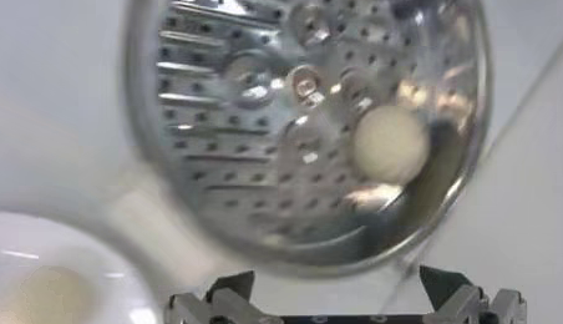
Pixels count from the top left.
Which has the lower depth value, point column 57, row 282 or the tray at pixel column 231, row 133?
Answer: the tray at pixel column 231, row 133
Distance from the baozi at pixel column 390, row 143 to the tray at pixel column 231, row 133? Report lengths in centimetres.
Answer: about 13.6 centimeters
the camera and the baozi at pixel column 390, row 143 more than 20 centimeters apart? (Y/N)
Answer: Y
